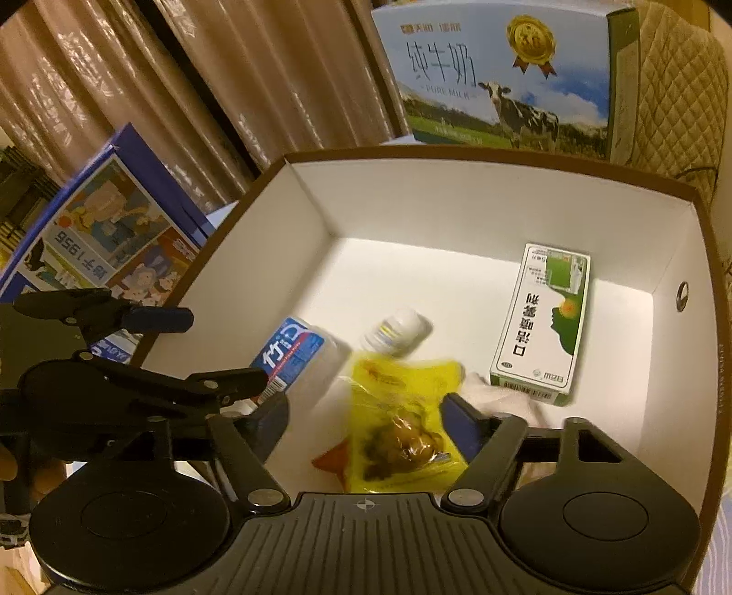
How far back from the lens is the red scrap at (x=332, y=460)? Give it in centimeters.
about 23.4 cm
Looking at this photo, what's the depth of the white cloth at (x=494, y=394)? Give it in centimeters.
about 20.4 cm
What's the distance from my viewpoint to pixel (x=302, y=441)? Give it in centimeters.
about 26.4 cm
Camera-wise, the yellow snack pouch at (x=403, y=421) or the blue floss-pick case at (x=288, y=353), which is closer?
the yellow snack pouch
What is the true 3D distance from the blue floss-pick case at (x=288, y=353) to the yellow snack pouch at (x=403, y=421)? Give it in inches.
about 4.4 in
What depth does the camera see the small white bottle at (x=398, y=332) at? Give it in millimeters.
about 261 mm
